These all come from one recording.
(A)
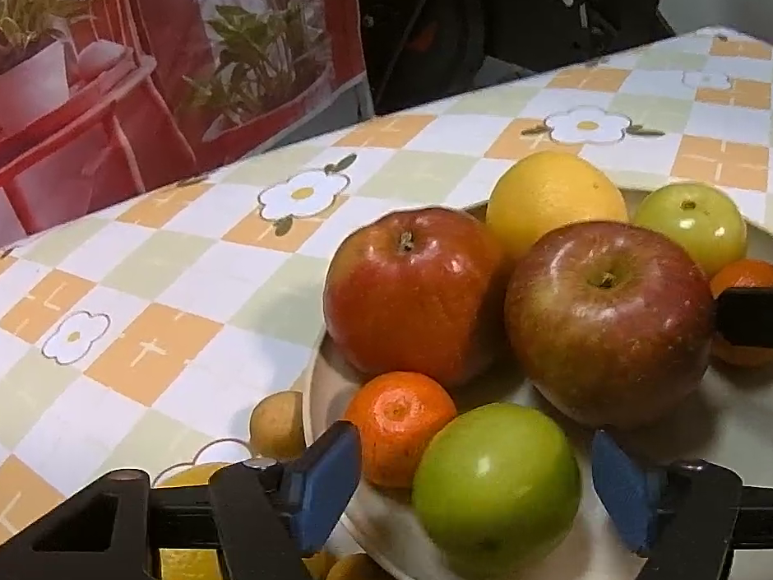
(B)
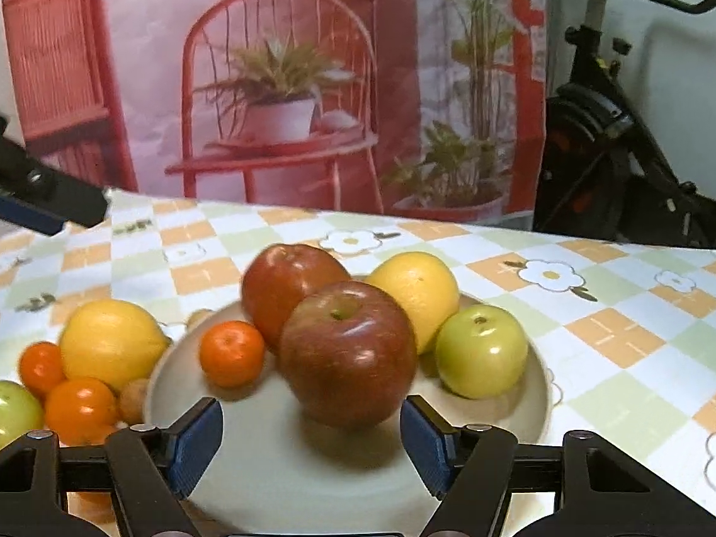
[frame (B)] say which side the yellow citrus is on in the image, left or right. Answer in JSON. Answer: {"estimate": "left"}
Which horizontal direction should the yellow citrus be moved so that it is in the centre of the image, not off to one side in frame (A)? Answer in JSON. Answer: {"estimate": "left"}
